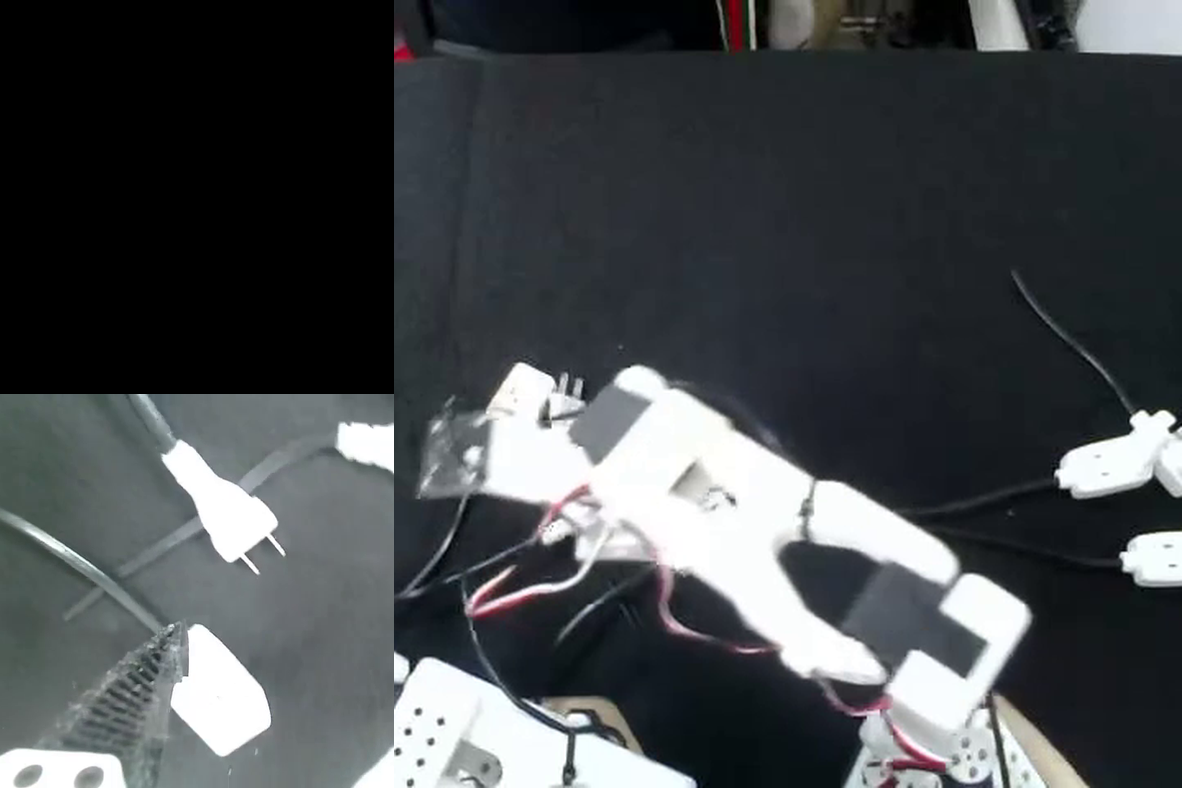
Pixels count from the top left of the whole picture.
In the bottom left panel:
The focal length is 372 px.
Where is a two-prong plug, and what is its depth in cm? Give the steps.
Pixel: (226, 517)
Endpoints: (177, 442), (255, 545)
Span in pixels = √((255 − 177)² + (545 − 442)²) = 129 px
True span ≈ 4.9 cm
Distance = focal length × true span ÷ span in pixels = 372 × 4.9 ÷ 129 = 14.1 cm
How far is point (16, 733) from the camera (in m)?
0.183
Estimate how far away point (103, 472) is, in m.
0.139
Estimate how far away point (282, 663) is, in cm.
17.6
